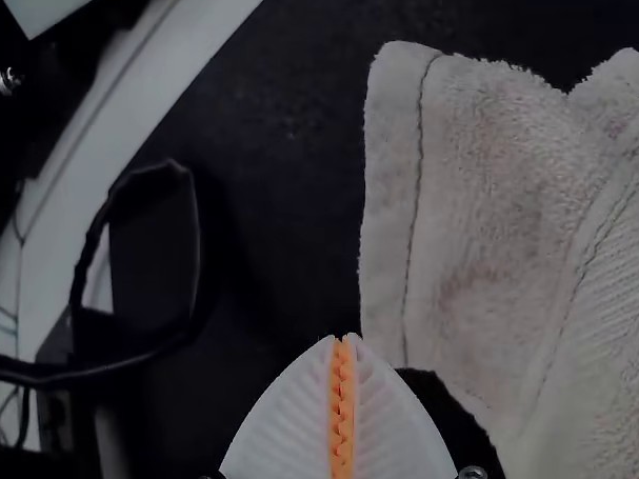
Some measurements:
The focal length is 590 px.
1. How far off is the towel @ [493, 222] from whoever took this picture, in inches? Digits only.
5.4
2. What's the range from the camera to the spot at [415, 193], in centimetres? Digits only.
14.4
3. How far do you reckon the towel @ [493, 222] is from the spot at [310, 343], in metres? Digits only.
0.127
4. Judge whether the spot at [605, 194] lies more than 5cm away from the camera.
yes
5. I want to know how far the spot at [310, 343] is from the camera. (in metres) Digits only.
0.244
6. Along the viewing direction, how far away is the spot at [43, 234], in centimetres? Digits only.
68.2
